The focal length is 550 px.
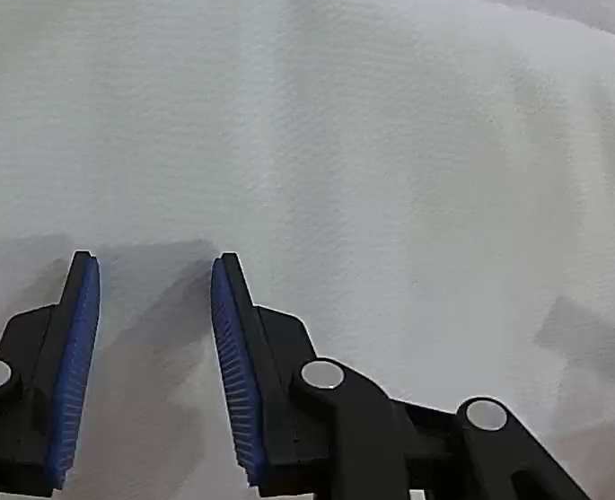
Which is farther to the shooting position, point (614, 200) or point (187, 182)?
point (614, 200)

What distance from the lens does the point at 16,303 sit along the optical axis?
0.366ft

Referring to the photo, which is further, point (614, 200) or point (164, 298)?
point (614, 200)

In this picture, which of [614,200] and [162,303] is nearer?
[162,303]

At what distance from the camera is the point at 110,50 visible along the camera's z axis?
0.11 meters

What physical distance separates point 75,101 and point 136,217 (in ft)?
0.10

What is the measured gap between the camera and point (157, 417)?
127 mm

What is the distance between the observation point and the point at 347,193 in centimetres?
13.4

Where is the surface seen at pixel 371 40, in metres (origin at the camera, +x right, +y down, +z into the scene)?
(0.018, -0.051, 0.131)

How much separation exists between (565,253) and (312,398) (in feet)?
0.41

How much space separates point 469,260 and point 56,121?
11.6 cm

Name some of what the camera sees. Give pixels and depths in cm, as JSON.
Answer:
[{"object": "white garment", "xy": [136, 139], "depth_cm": 11.6}]

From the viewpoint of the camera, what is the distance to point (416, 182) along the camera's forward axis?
0.467 feet

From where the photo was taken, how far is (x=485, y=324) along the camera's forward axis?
0.526ft

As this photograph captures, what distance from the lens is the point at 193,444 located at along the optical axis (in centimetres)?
13.2

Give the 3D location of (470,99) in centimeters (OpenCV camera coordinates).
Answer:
(4.6, -3.8, 14.4)

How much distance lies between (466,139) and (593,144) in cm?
5.7

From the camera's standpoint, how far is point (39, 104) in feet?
0.35
